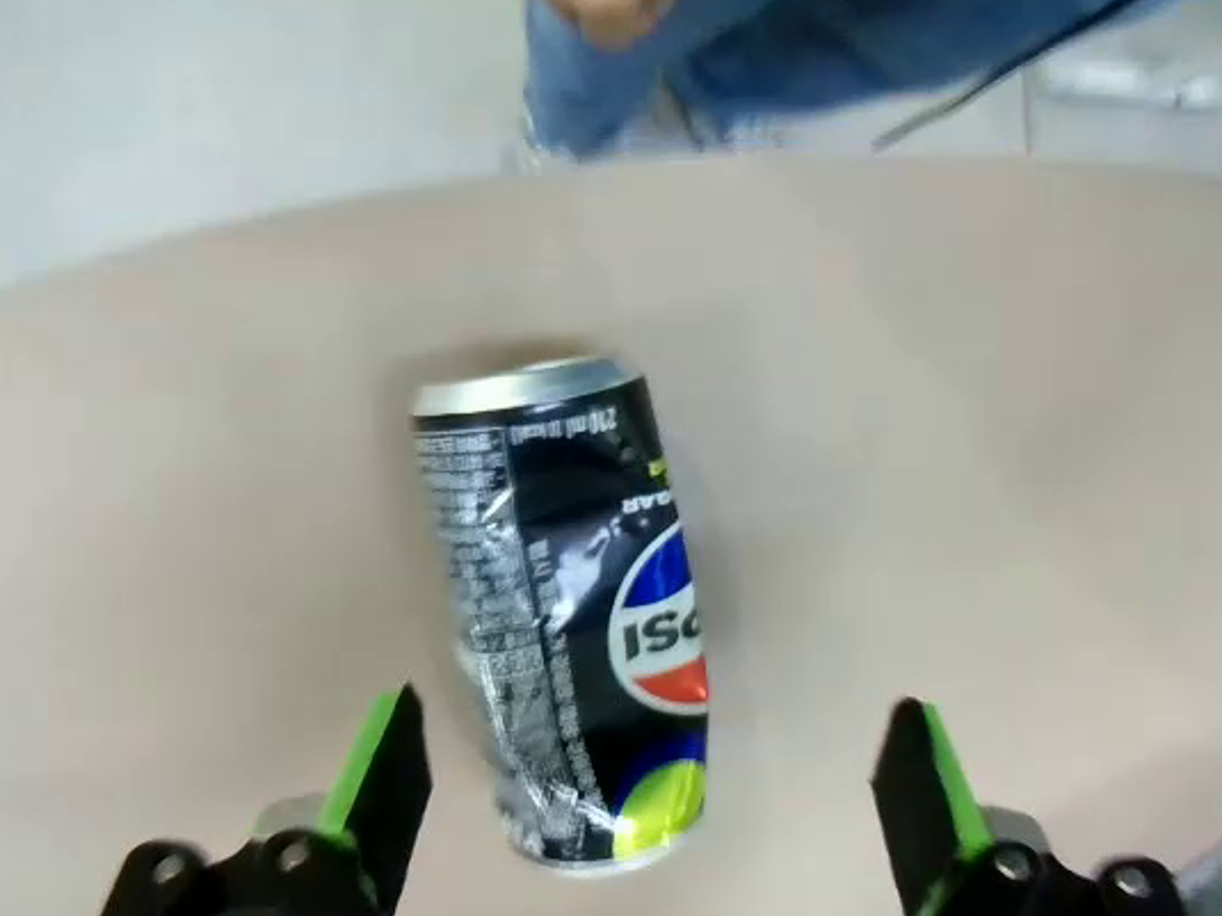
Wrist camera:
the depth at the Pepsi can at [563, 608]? approximately 16.9 centimetres
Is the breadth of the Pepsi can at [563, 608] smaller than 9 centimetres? yes
